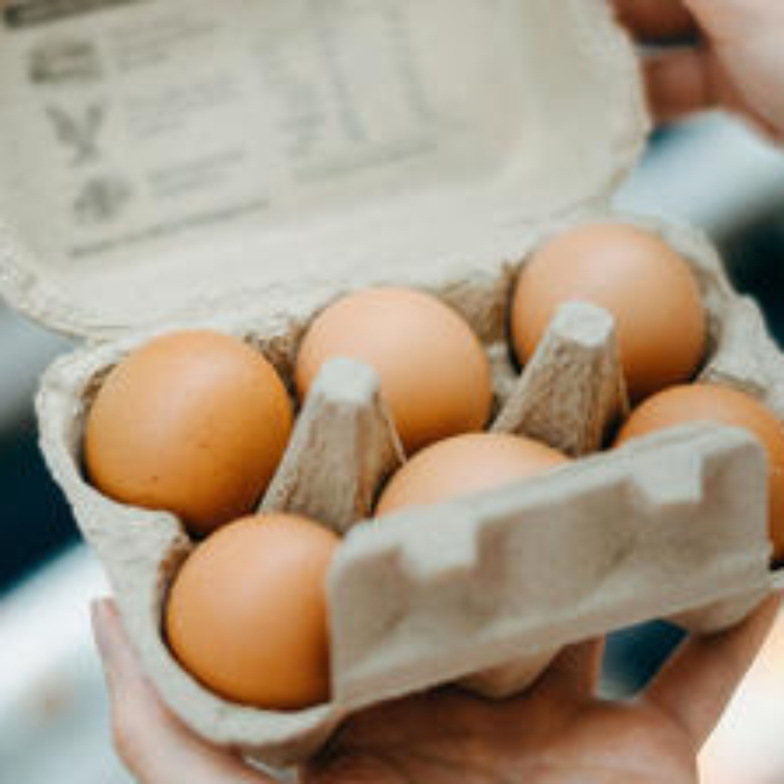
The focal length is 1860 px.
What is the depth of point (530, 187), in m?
0.438
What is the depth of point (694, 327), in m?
0.401
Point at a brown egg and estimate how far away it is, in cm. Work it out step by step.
Position in the image: (190, 428)
Opposite edges: (85, 463), (285, 393)
Size in the image = √((285 − 85)² + (463 − 393)²) = 212 px
Real size ≈ 4.3 cm
Depth = focal length × real size ÷ size in the image = 1860 × 4.3 ÷ 212 = 37.7 cm
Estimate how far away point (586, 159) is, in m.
0.431
